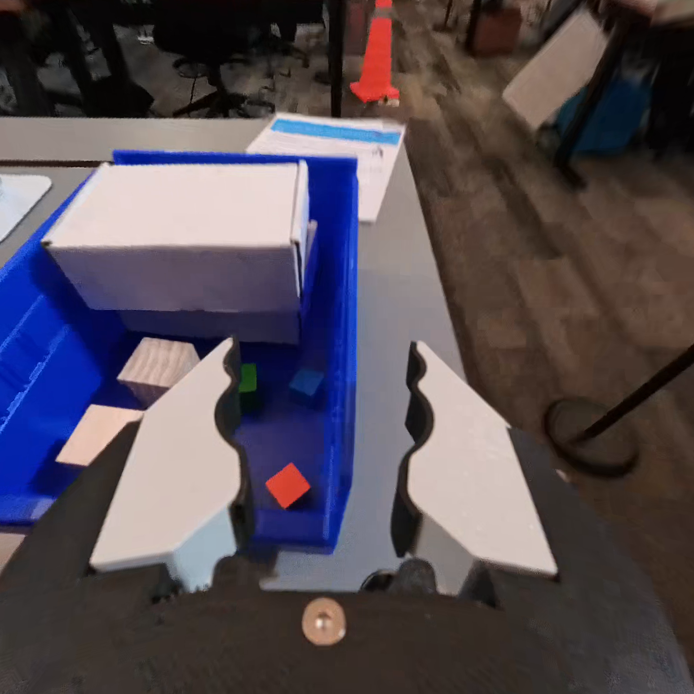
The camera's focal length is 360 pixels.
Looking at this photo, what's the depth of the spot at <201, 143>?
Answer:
56.6 centimeters
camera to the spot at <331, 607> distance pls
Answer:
4.9 centimeters
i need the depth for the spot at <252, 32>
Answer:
196.3 centimeters
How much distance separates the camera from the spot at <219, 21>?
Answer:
148.6 centimeters
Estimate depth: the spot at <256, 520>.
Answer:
17.5 centimeters
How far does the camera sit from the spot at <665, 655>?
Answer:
5.0 centimeters
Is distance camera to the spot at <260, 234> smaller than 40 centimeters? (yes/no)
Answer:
yes
